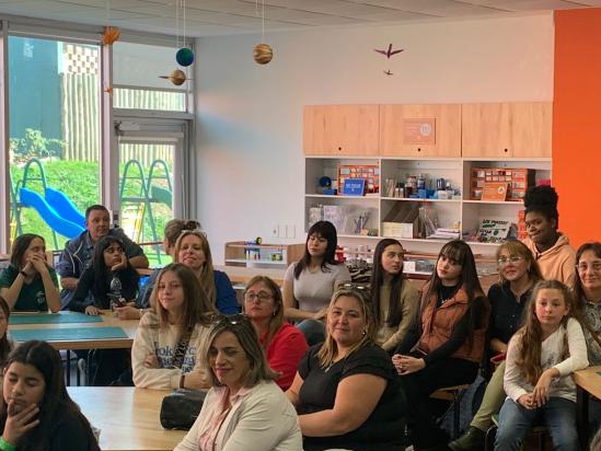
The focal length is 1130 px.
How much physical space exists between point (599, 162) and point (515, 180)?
2.92 ft

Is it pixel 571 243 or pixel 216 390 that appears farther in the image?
pixel 571 243

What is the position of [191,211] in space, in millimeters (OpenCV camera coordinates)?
(-1222, -152, 12654)

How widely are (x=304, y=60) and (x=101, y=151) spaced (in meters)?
2.28

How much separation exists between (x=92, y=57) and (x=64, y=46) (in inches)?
15.3

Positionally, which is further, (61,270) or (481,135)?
(481,135)

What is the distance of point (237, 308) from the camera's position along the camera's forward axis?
690 cm

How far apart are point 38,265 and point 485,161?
472 centimetres

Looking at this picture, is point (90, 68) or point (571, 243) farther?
point (90, 68)

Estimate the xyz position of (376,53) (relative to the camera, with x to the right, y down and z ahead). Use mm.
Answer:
(737, -1680, 11019)

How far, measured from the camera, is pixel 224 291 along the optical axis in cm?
688

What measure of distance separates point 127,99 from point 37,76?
1157 mm

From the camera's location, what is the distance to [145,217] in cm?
1218

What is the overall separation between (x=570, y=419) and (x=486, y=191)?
5.06 meters

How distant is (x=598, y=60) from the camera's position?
9.37 m

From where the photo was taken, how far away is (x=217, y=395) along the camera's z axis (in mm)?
4006

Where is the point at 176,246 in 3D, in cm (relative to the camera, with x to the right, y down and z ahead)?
(-71, 12, 649)

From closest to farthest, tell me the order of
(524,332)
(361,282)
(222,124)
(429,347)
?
(524,332), (429,347), (361,282), (222,124)

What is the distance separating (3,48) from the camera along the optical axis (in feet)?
34.6

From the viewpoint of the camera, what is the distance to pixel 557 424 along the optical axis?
5363mm

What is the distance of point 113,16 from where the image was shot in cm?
1066

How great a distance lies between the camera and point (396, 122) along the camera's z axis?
1063cm

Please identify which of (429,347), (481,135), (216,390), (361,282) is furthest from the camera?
(481,135)
